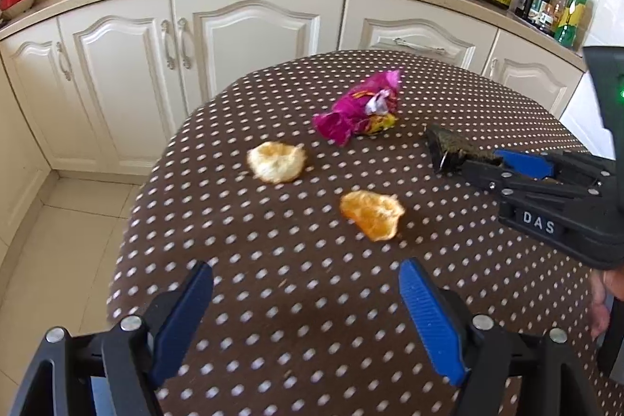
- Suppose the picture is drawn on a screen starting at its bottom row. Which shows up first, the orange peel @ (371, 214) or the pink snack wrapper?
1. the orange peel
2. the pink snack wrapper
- 1.
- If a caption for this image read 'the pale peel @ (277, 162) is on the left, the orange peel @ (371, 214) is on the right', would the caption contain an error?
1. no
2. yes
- 1.
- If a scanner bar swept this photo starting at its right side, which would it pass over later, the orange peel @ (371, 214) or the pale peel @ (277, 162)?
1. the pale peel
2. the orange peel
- 1.
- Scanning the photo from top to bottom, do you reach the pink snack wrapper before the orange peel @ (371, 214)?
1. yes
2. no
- 1.
